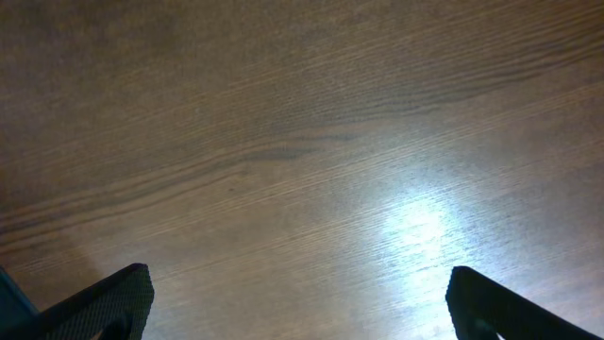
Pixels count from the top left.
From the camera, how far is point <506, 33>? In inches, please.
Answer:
9.8 inches
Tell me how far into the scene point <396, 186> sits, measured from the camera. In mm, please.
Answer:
279 millimeters
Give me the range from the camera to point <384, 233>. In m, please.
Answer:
0.292 meters
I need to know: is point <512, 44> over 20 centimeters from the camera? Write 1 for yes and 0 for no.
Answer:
1
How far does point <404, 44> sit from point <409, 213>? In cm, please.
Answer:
15.0 centimeters
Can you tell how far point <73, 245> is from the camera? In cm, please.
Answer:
27.0 centimeters
